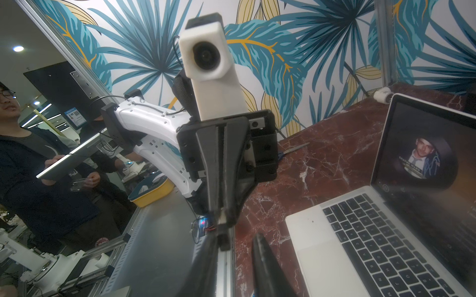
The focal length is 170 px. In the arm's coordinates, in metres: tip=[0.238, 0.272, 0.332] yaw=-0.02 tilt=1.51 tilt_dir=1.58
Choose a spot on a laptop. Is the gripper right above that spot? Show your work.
Laptop: pixel (385, 240)
Where the gripper would land: (234, 241)
Error right in the picture: about 0.159 m
Error up in the picture: about 0.129 m
Picture right, in the arm's axes = (cos(yaw), sin(yaw)) = (cos(-0.02), sin(-0.02)) = (1.000, -0.020)
Picture up, in the arm's axes = (-sin(yaw), cos(yaw)) = (0.020, 1.000)
Move = error right * picture right + error up * picture up = 0.159 * (1.000, -0.020) + 0.129 * (0.020, 1.000) = (0.162, 0.126) m
New position = tip + move = (0.238, 0.272) + (0.162, 0.126) = (0.400, 0.398) m
Length of the move = sqrt(0.162^2 + 0.126^2) = 0.205 m
Lined up (within 0.02 m)? 0.205 >= 0.02, so no
